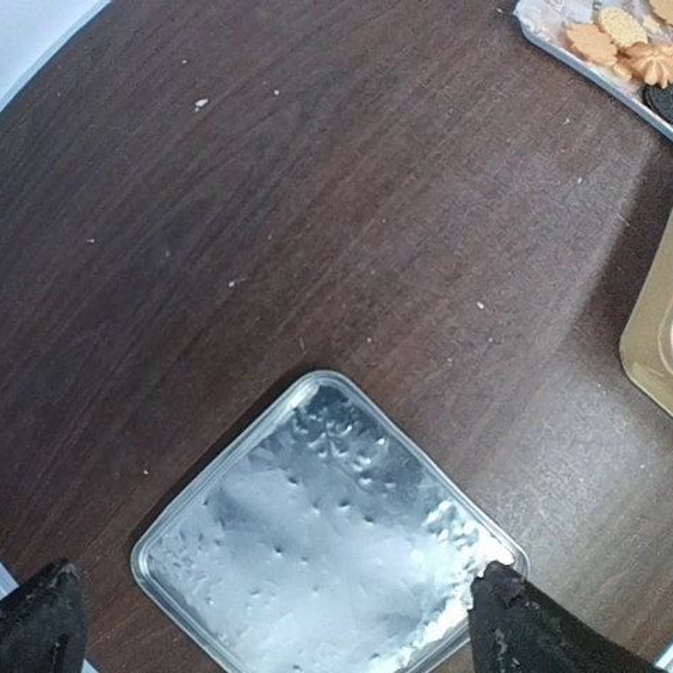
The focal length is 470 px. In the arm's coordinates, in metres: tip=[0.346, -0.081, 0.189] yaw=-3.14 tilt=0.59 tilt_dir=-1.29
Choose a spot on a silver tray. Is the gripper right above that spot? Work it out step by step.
Silver tray: at (321, 550)
Spot straight below the gripper: (333, 483)
Offset right in the picture ≈ -0.006 m
Offset up in the picture ≈ -0.042 m
Picture right, in the arm's axes = (cos(yaw), sin(yaw)) = (cos(-3.14), sin(-3.14)) = (-1.000, -0.002)
Picture up, in the arm's axes = (-sin(yaw), cos(yaw)) = (0.002, -1.000)
Move = offset right × picture right + offset up × picture up = -0.006 × (-1.000, -0.002) + (-0.042) × (0.002, -1.000) = (0.006, 0.042) m
New position = tip + move = (0.346, -0.081) + (0.006, 0.042) = (0.352, -0.039) m
Length of the move = √(0.006² + 0.042²) = 0.042 m
Lined up (within 0.02 m)? 0.042 ≥ 0.02, so no
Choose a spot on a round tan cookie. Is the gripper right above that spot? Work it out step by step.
Round tan cookie: at (592, 45)
Spot straight below the gripper: (333, 483)
Offset right in the picture ≈ 0.212 m
Offset up in the picture ≈ 0.304 m
Picture right, in the arm's axes = (cos(yaw), sin(yaw)) = (cos(-3.14), sin(-3.14)) = (-1.000, -0.002)
Picture up, in the arm's axes = (-sin(yaw), cos(yaw)) = (0.002, -1.000)
Move = offset right × picture right + offset up × picture up = 0.212 × (-1.000, -0.002) + 0.304 × (0.002, -1.000) = (-0.211, -0.304) m
New position = tip + move = (0.346, -0.081) + (-0.211, -0.304) = (0.135, -0.385) m
Length of the move = √((-0.211)² + (-0.304)²) = 0.370 m
Lined up (within 0.02 m)? 0.370 ≥ 0.02, so no
